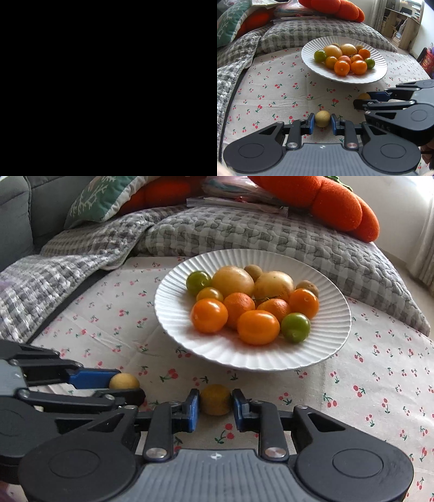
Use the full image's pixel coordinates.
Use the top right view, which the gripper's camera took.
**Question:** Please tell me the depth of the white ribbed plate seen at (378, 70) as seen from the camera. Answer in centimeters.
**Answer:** ~20.1 cm

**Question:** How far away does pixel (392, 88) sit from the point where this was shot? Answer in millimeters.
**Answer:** ~140 mm

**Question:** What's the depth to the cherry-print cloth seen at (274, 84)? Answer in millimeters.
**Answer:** ~213 mm

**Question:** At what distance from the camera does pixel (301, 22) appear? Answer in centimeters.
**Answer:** ~31.7 cm

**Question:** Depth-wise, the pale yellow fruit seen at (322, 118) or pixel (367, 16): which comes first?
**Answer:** the pale yellow fruit seen at (322, 118)

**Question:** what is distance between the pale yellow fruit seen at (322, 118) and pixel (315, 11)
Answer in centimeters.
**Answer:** ~52.3 cm

